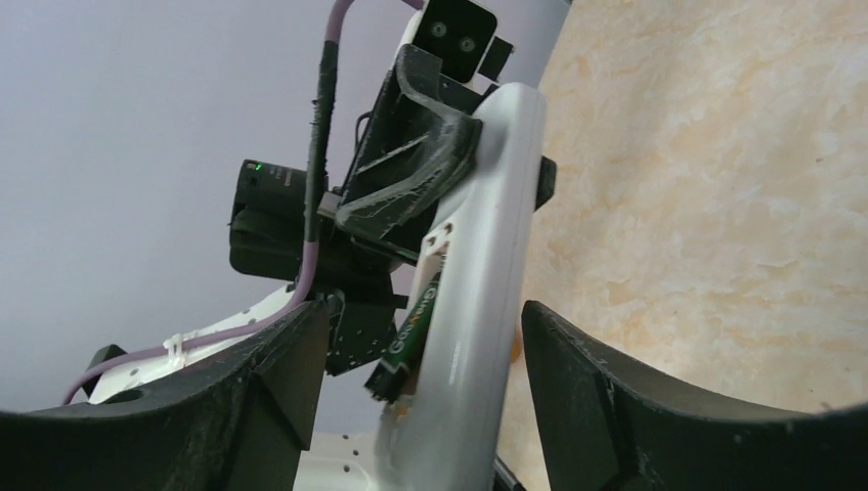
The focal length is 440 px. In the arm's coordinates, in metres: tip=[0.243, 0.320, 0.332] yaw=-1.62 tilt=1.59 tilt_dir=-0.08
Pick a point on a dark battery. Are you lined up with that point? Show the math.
Dark battery: at (402, 355)
Where the gripper would land if lowered straight down: (422, 309)
Gap right in the image ≈ 0.005 m, after correcting for the viewing angle (in raw pixels, the point is left of the landing spot)
Gap up in the image ≈ -0.023 m
Image right, in the arm's axes = (cos(yaw), sin(yaw)) = (cos(-1.62), sin(-1.62)) = (-0.049, -0.999)
Image up, in the arm's axes = (-sin(yaw), cos(yaw)) = (0.999, -0.049)
Move = gap right × image right + gap up × image up = 0.005 × (-0.049, -0.999) + (-0.023) × (0.999, -0.049) = (-0.023, -0.004) m
Target = tip + move = (0.243, 0.320) + (-0.023, -0.004) = (0.220, 0.316) m
Length of the move = √((-0.023)² + (-0.004)²) = 0.023 m
Lined up (within 0.02 m)? 0.023 ≥ 0.02, so no
